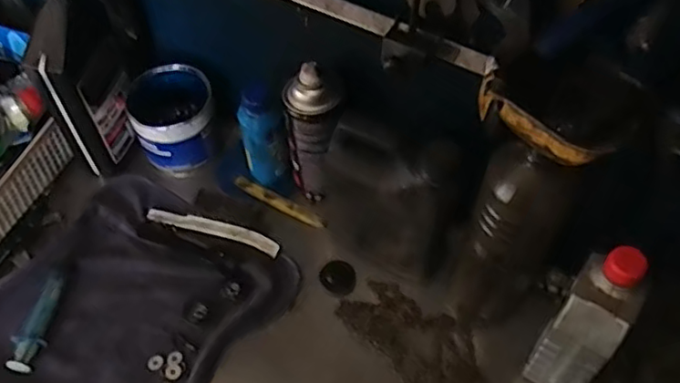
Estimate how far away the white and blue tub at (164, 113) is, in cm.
77.7
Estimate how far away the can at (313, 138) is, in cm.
67.5
